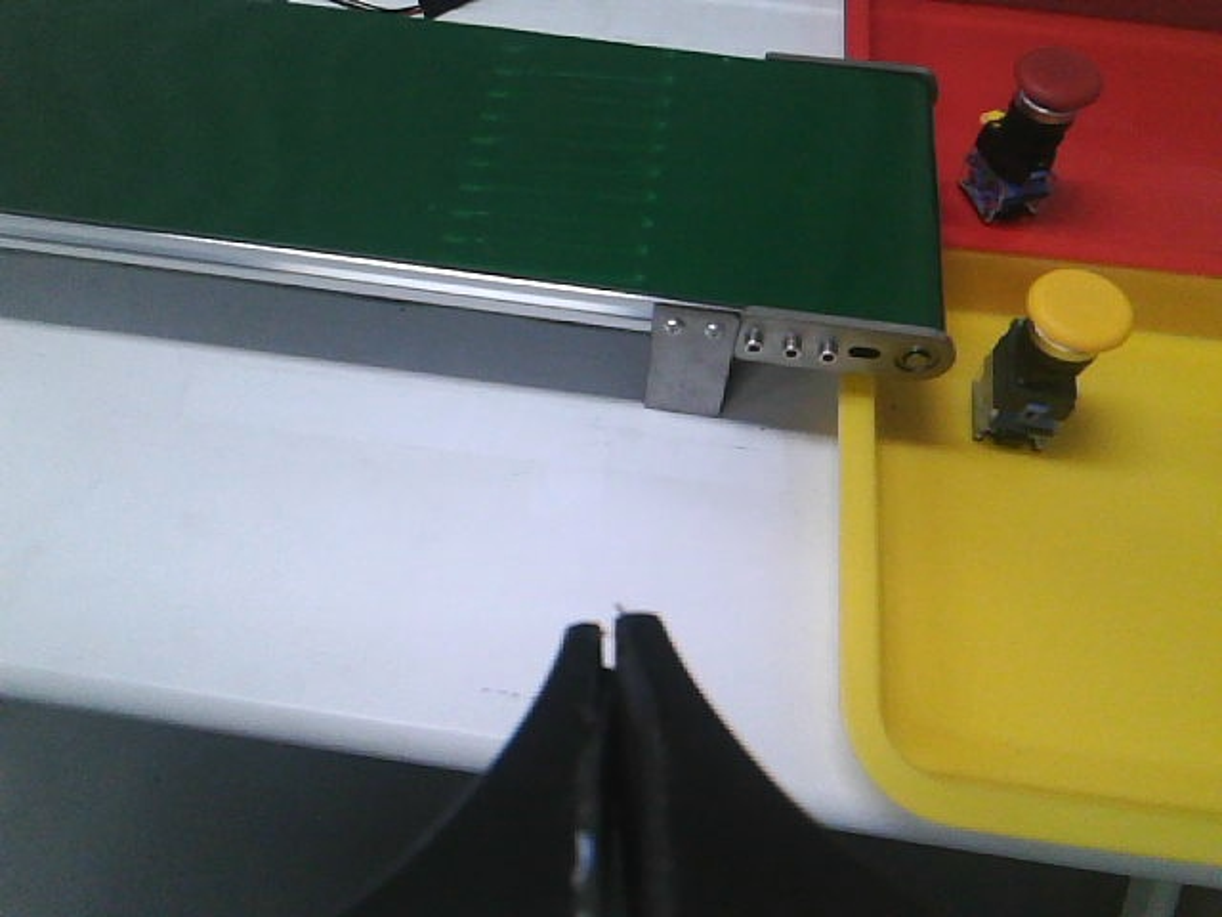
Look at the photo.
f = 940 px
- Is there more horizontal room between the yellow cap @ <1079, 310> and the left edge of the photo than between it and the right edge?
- yes
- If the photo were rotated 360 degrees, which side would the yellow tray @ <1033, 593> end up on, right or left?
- right
